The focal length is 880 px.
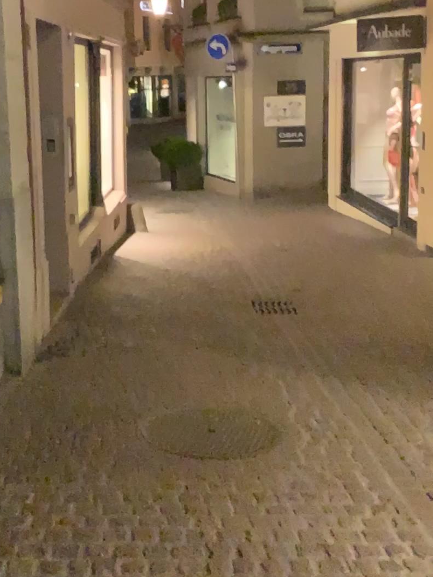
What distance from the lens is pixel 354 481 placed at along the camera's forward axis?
3.87m

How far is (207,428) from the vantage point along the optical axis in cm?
444

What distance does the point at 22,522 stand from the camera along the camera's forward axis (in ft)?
11.1

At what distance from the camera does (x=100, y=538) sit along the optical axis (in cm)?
329

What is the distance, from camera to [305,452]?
4.19 m

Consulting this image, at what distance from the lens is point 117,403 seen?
4811 mm

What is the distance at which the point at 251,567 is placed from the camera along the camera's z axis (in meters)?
3.12
